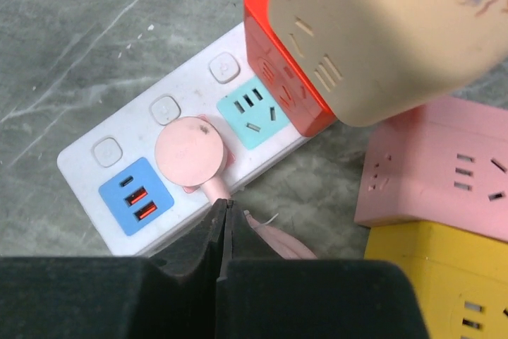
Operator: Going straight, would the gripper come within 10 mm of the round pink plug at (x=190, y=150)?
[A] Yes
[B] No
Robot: [B]
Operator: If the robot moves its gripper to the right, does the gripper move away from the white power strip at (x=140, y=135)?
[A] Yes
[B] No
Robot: [A]
